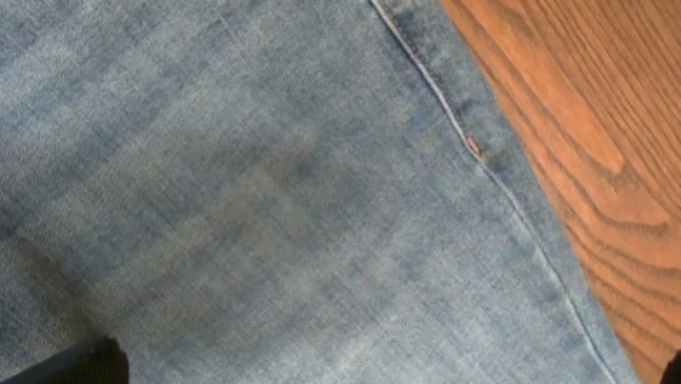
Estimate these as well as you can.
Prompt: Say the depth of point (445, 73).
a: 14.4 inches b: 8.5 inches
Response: b

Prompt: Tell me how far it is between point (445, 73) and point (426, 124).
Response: 0.9 inches

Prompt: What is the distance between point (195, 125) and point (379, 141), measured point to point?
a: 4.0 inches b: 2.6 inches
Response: b

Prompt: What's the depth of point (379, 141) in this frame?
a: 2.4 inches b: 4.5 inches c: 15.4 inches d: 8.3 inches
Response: d

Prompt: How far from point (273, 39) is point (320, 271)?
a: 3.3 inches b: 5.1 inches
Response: a

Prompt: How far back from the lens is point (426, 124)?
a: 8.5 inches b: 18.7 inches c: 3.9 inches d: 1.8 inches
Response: a

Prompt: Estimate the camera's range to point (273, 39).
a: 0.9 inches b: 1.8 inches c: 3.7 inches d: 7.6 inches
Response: d

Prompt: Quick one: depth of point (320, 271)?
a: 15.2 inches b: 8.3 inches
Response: b

